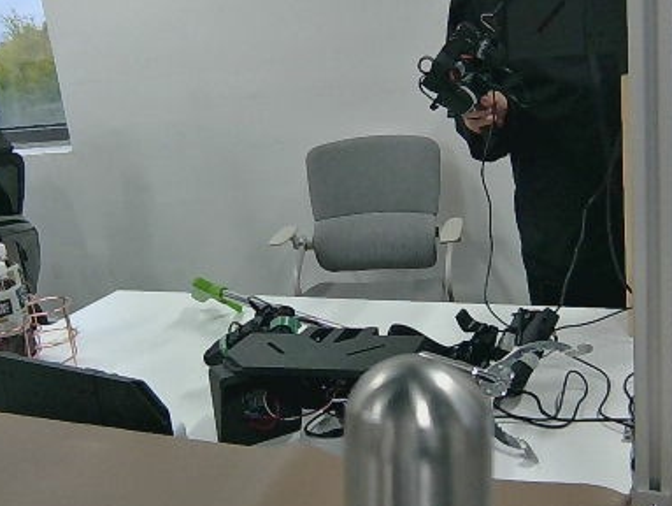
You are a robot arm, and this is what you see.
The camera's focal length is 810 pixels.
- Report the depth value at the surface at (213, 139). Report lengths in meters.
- 2.97 m.
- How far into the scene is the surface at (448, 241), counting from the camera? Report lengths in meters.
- Around 2.44 m.
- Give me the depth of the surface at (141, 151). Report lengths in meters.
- The camera is 3.10 m from the surface at (141, 151).
